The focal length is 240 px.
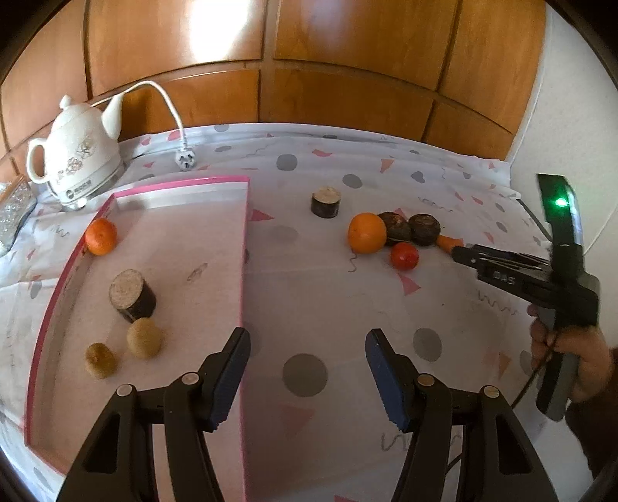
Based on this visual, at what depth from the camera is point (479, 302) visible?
20.7 centimetres

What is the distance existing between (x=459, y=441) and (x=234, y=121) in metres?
0.564

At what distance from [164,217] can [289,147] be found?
0.794 feet

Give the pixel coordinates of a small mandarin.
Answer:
[101,236]

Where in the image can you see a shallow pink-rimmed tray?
(244, 247)

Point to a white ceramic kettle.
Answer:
(77, 155)

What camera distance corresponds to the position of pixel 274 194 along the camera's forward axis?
10.98 inches

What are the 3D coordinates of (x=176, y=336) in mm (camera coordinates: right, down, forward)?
(-95, 50, 149)

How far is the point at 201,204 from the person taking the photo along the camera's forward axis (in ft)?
0.804

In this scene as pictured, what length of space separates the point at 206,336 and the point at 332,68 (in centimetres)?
48.2

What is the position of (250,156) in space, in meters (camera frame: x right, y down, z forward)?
(-0.090, -0.178, 0.342)

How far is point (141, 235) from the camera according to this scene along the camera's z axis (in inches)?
8.21

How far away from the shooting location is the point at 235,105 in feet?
1.188

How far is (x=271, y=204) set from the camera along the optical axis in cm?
26.5

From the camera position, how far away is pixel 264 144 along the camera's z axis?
370 mm

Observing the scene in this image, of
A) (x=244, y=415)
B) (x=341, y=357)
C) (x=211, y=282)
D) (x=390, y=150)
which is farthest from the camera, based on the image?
(x=390, y=150)

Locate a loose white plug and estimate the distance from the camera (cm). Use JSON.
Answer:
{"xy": [184, 159], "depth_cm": 30.2}

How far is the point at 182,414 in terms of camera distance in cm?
5.3

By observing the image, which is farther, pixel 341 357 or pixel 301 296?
pixel 301 296

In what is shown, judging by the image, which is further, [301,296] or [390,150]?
[390,150]

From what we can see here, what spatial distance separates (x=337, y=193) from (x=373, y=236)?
7.8 centimetres
